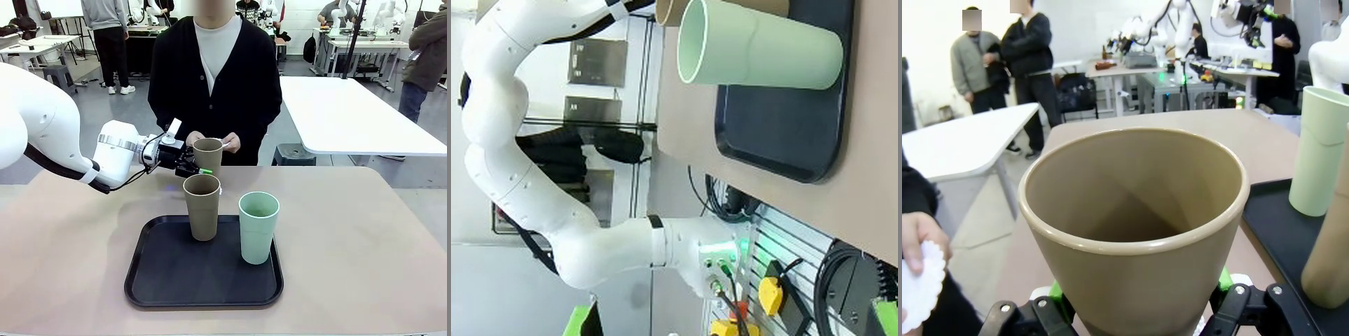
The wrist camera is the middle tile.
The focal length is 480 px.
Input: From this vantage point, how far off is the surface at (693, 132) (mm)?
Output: 938mm
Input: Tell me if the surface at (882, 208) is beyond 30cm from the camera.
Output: yes
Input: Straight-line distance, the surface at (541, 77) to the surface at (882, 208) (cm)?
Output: 413.0cm
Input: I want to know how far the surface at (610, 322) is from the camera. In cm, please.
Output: 448.8cm
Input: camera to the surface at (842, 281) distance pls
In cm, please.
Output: 67.8cm
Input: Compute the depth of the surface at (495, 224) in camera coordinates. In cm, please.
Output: 425.1cm
